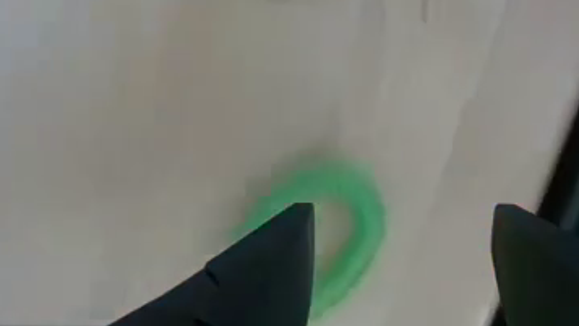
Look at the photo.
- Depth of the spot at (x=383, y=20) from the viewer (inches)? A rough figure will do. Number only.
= 6
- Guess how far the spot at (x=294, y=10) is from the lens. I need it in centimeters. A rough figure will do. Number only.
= 15
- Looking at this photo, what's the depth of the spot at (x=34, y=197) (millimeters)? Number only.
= 147
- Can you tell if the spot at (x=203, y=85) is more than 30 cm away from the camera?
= No
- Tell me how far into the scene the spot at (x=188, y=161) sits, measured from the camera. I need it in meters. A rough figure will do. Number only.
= 0.15
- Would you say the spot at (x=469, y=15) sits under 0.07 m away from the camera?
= No
